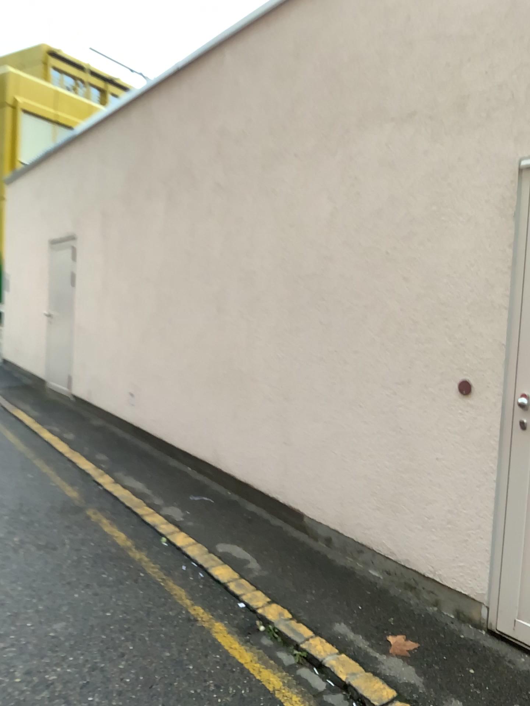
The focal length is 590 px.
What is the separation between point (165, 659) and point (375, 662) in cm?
87

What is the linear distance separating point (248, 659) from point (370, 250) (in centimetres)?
211

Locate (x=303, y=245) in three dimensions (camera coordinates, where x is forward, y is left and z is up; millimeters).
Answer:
(3748, -252, 632)

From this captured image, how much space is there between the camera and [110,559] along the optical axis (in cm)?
328

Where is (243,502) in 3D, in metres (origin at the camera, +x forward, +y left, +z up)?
(4.23, 0.15, -1.12)

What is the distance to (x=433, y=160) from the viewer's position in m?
2.94

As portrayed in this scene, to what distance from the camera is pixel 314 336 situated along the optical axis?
3.66 metres

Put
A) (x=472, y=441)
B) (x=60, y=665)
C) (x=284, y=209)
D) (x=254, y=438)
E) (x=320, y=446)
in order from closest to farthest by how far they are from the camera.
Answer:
(x=60, y=665) → (x=472, y=441) → (x=320, y=446) → (x=284, y=209) → (x=254, y=438)

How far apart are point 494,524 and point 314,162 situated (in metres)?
2.30

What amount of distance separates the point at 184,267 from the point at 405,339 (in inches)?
92.8

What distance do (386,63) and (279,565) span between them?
111 inches

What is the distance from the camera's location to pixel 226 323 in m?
4.43

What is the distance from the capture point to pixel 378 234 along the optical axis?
3234mm

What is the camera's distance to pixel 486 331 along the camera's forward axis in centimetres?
267

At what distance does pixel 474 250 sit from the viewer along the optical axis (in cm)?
273

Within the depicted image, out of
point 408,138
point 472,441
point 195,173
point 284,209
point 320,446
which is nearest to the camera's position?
point 472,441

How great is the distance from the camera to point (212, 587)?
304 cm

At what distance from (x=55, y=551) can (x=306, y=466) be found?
155cm

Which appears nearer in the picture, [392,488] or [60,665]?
[60,665]

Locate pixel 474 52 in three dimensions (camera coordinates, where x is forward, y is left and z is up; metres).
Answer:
(2.76, -0.98, 1.37)

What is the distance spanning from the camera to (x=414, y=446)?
302 cm

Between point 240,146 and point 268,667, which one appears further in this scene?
point 240,146

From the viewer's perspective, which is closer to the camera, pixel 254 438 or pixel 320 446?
pixel 320 446
